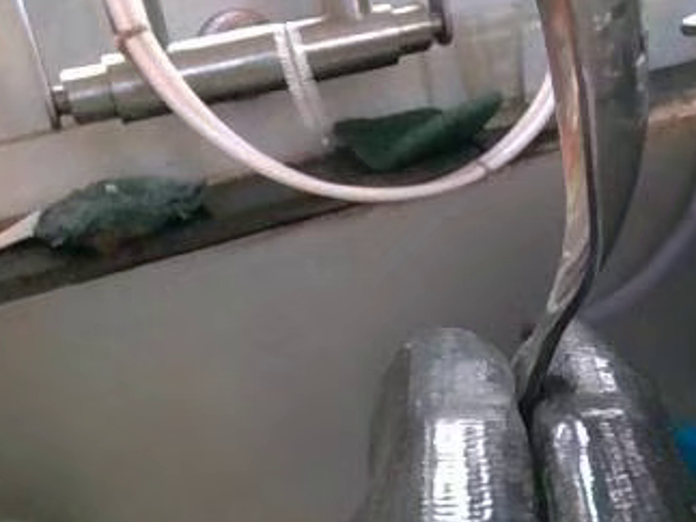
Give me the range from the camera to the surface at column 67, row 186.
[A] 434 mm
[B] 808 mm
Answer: [A]
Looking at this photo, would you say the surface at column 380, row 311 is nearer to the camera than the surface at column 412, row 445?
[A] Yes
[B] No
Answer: [B]
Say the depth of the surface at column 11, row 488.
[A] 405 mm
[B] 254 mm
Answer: [A]
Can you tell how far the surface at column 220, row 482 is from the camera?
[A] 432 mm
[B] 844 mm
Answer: [A]
